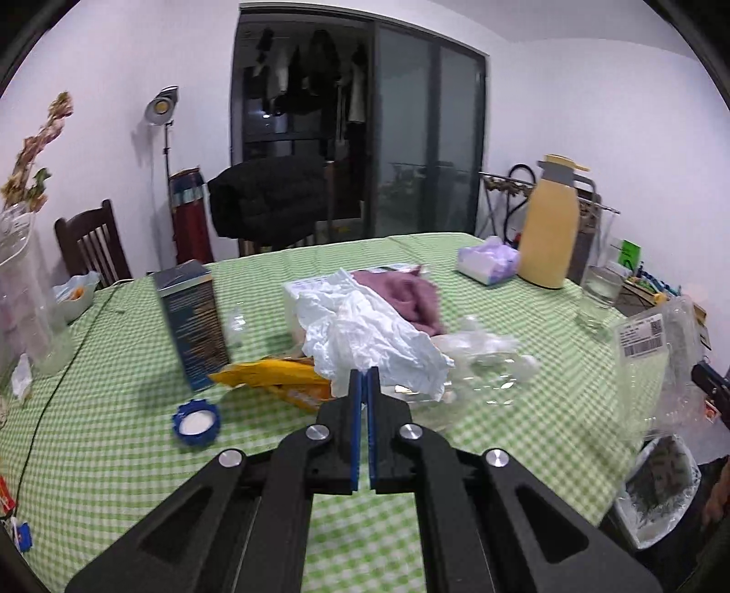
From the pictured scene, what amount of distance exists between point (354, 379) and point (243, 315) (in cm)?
36.4

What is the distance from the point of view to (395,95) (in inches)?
69.86

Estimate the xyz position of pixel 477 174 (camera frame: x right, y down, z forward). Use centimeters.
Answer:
(117.1, -136.1, 245.4)

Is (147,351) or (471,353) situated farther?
(147,351)

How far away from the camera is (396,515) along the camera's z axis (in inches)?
6.93

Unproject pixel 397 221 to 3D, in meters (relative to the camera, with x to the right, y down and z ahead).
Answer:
(0.307, -0.772, 2.392)

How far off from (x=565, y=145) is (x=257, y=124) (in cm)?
341.9

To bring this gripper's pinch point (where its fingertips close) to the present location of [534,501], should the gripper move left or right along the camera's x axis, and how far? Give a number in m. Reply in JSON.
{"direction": "right", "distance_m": 0.045}

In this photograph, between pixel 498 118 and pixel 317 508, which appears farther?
pixel 498 118

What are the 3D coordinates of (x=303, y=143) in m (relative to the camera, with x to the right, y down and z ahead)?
(-0.761, -2.115, 3.104)

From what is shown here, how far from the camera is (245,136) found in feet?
9.03

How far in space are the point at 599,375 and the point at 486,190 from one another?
7.992 feet

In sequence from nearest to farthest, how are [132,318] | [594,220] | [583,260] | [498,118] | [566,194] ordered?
1. [132,318]
2. [566,194]
3. [594,220]
4. [583,260]
5. [498,118]

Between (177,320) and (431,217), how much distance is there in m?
2.57

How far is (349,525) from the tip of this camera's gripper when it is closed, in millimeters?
138

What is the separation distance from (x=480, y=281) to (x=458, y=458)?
53.1cm

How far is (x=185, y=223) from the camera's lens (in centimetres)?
134.6

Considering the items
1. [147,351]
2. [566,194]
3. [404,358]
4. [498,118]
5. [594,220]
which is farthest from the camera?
[498,118]

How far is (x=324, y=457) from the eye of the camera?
7.3cm

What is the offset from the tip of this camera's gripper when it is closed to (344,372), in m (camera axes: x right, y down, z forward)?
(-0.008, -0.004, 0.001)

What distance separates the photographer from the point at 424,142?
2.08 meters

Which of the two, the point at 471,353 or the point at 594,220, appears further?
the point at 594,220

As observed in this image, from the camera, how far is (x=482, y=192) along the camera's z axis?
8.301 ft

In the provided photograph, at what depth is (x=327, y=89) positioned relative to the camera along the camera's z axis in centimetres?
242.6

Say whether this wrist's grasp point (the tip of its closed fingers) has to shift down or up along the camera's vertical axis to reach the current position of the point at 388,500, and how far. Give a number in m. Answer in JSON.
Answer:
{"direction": "down", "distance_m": 0.120}

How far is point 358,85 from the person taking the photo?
7.610 ft

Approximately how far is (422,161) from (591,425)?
2.42 m
